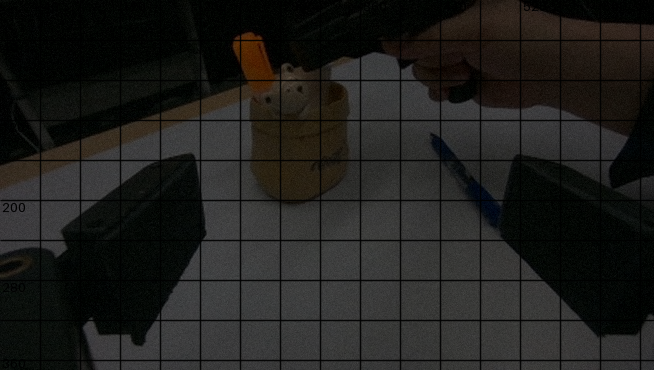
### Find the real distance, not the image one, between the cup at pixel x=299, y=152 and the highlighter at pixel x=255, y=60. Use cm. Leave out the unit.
7.0

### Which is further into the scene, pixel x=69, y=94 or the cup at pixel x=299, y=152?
pixel x=69, y=94

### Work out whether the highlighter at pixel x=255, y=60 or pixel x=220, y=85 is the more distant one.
pixel x=220, y=85

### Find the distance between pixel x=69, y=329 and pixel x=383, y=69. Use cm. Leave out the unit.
56.5

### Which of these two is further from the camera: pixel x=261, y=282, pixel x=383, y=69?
pixel x=383, y=69

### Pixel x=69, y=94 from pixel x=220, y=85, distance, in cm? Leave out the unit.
103.6

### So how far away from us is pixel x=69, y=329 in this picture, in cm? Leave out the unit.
4.4

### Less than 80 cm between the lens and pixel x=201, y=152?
Yes

